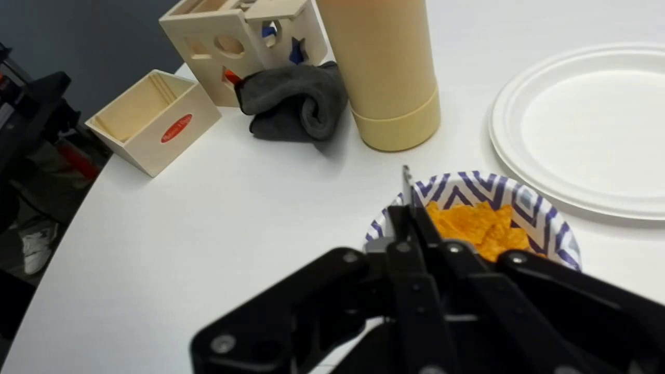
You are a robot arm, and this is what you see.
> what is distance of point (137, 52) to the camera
160.4 cm
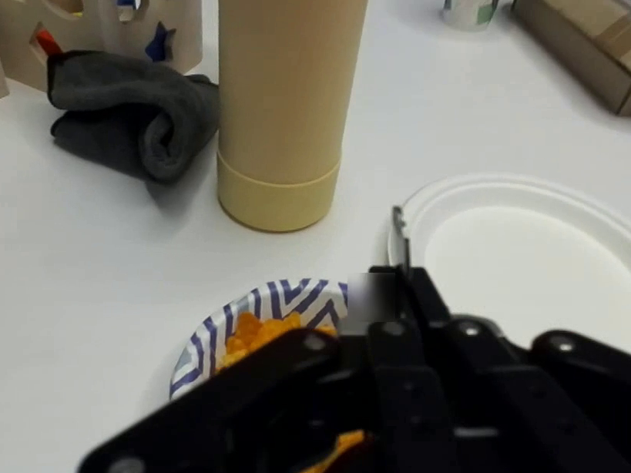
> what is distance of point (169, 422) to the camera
9.4 cm
